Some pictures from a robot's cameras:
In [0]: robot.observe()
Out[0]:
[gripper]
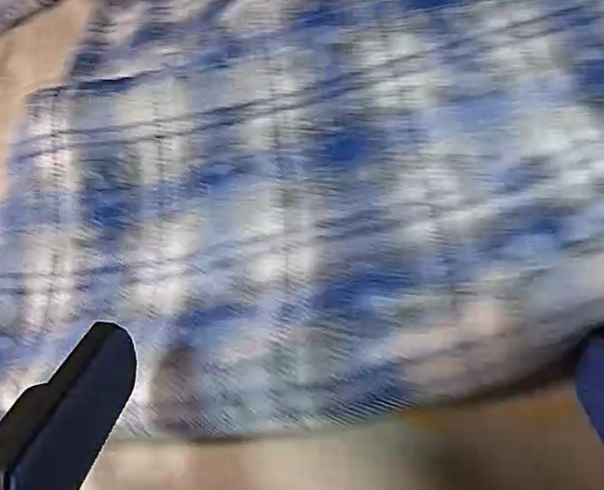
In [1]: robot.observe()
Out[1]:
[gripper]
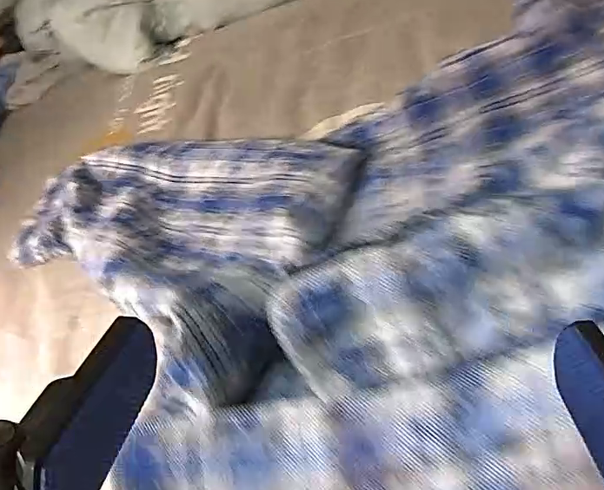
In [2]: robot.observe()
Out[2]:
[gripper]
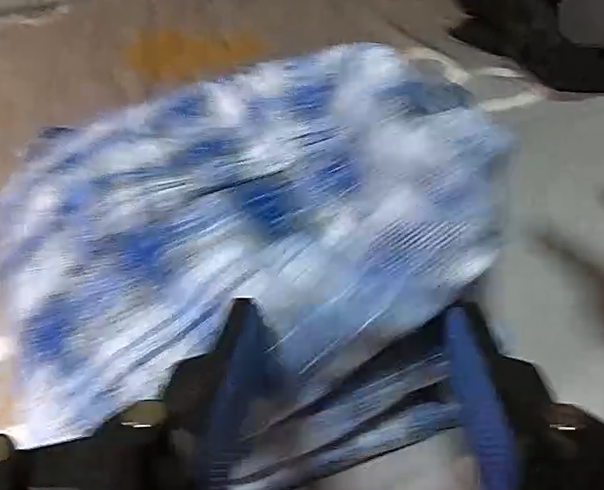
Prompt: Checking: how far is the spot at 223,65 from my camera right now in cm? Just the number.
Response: 44

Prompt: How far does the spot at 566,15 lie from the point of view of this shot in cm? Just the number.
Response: 14

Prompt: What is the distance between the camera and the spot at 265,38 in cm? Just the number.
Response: 48

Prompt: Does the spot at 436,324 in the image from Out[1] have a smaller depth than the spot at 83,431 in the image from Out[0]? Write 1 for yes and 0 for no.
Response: 0

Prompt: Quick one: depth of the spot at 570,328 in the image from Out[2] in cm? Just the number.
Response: 21

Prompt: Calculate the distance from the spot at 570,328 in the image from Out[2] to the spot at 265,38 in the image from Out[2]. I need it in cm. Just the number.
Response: 39

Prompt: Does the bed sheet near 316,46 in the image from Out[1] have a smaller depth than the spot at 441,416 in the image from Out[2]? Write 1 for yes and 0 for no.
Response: 0

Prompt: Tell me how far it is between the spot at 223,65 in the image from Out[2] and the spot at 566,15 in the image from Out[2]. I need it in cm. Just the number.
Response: 34

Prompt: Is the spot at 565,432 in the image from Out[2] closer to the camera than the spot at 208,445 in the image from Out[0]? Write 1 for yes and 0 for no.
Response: 1

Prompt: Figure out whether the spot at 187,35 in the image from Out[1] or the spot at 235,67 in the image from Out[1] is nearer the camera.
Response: spot at 235,67 in the image from Out[1]

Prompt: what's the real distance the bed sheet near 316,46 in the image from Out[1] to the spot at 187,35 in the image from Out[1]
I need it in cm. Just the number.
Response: 21

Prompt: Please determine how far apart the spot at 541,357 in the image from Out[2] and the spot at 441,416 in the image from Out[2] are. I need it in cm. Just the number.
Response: 6

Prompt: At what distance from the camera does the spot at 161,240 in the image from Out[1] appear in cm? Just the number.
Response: 32

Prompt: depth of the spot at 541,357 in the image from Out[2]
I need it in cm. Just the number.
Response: 21

